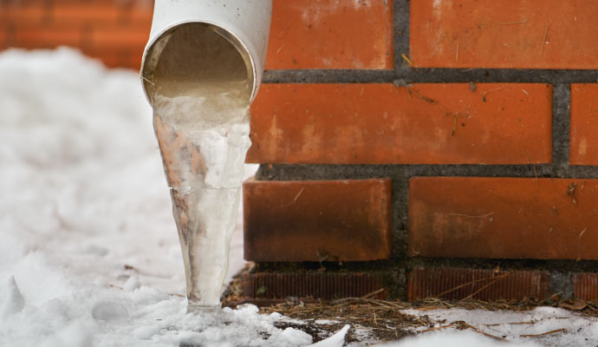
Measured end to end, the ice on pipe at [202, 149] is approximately 21.9 centimetres.
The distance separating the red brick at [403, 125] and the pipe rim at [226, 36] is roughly 18.2 centimetres.
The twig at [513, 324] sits 66.2 centimetres from the camera.
